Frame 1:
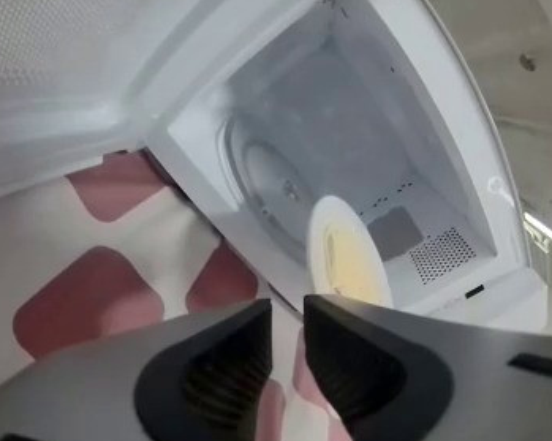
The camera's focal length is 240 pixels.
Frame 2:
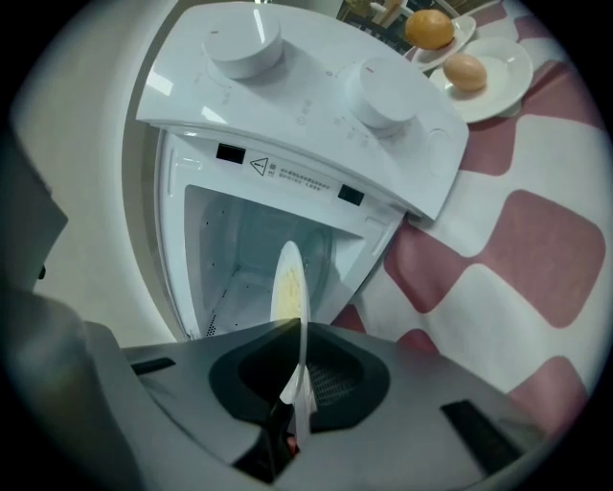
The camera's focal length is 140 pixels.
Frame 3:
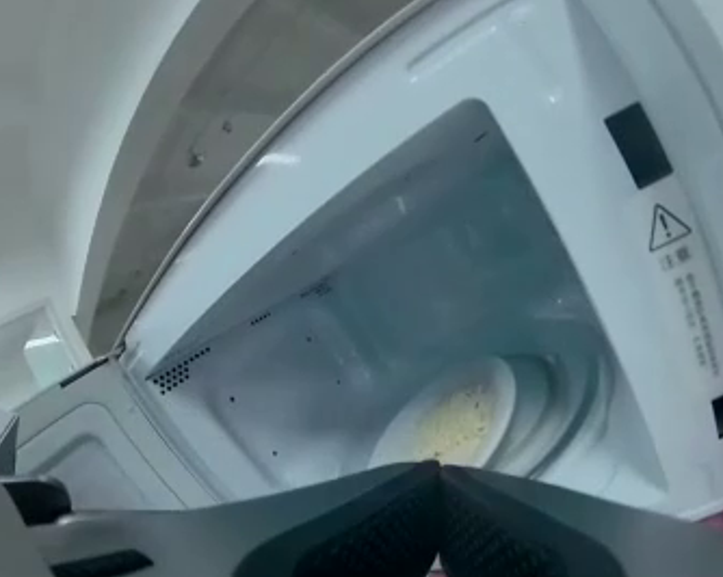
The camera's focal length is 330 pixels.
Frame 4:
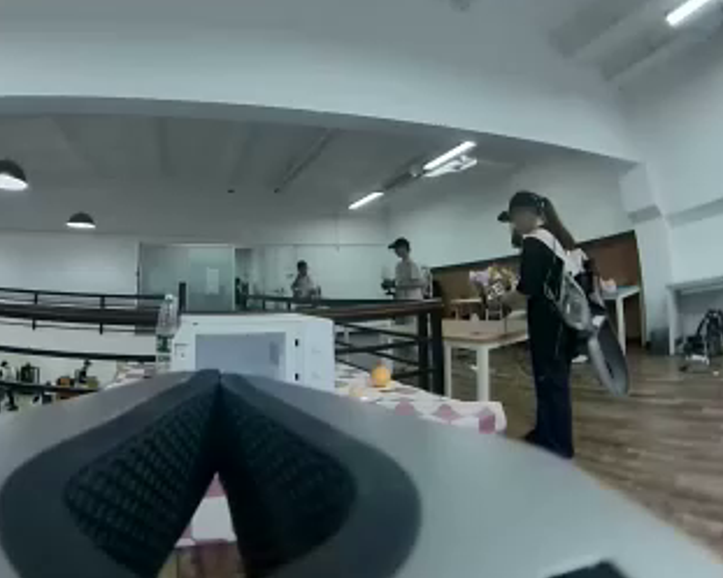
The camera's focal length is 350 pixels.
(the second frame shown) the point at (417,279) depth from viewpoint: 4.6 inches
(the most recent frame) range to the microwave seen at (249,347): 48.0 inches
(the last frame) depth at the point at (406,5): 89.6 inches
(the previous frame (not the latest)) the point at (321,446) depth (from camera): 13.3 inches
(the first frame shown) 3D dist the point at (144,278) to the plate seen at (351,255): 6.5 inches
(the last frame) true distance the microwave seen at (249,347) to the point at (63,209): 198.1 inches
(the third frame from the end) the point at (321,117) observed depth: 2.4 inches
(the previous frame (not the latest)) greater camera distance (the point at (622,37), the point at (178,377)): The point at (178,377)
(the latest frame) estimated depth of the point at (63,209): 154.6 inches
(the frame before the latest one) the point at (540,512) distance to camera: 2.3 inches
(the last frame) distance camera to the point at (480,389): 93.6 inches
